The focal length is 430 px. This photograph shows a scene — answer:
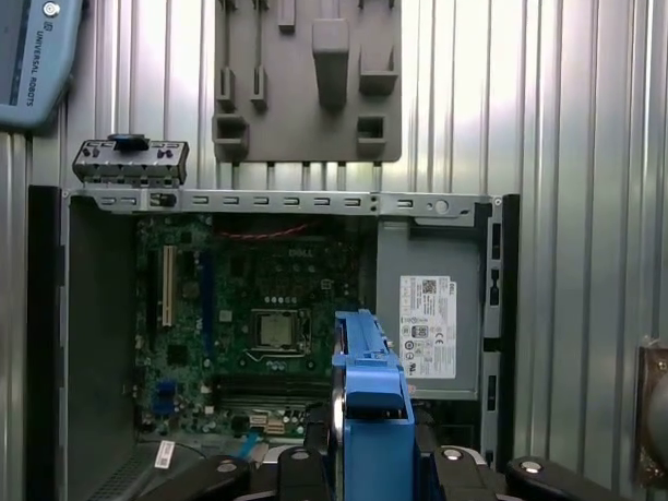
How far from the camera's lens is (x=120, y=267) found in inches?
17.10

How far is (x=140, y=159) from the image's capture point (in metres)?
0.356

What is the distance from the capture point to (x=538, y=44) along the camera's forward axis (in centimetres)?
48.2

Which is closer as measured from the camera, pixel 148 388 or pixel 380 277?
pixel 380 277

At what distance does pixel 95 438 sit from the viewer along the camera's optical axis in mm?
384

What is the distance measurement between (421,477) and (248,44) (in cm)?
47.9

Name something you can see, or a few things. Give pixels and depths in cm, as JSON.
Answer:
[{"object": "blue side rail", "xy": [372, 402], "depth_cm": 12.8}, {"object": "motherboard", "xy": [251, 319], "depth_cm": 46.5}, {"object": "grey power-supply box", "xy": [425, 331], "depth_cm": 32.4}]

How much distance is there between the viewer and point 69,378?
32.5 cm

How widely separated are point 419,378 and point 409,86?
12.75 inches

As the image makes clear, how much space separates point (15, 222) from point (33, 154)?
80mm

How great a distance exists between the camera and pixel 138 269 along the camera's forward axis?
47.2 cm

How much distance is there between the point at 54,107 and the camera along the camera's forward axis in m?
0.470

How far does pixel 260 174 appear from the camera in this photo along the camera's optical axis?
19.14 inches

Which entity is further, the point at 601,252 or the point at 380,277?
the point at 601,252

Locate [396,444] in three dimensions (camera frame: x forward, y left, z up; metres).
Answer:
(0.125, -0.018, -0.057)

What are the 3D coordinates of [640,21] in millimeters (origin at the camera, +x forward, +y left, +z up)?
(479, -343, 256)

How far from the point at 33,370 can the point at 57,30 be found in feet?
1.170

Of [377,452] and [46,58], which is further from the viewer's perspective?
[46,58]
